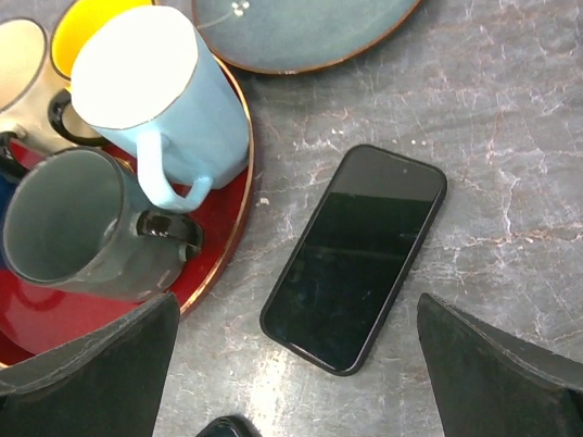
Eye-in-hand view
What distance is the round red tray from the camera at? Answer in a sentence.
The round red tray appears at a camera distance of 0.352 metres.
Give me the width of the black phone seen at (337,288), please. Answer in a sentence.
The span of the black phone seen at (337,288) from edge to edge is 0.074 metres.
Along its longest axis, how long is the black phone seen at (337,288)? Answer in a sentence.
Lengthwise, the black phone seen at (337,288) comes in at around 0.149 metres.
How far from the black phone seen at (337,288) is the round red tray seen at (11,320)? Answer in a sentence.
The black phone seen at (337,288) lies at a distance from the round red tray seen at (11,320) of about 0.279 metres.
